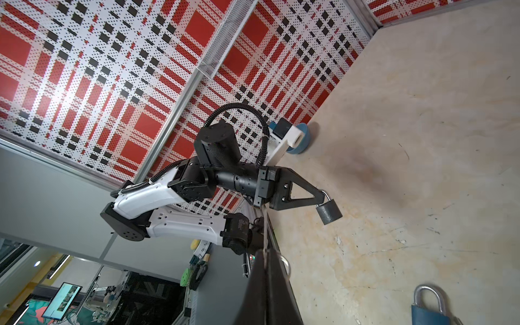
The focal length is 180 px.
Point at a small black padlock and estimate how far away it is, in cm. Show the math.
Pixel: (329, 212)
Edges: (317, 210), (335, 202)
Span in the image = √((335 − 317)² + (210 − 202)²) = 20 px
True span ≈ 3.1 cm
Depth = focal length × true span ÷ span in the image = 180 × 3.1 ÷ 20 = 27.9 cm
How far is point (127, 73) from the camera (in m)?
0.59
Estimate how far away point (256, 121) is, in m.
0.74
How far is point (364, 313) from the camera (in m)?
0.29
